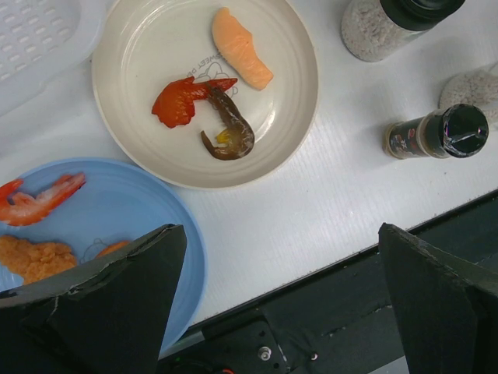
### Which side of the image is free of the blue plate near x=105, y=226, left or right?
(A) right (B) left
A

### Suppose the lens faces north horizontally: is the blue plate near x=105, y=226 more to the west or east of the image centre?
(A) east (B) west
B

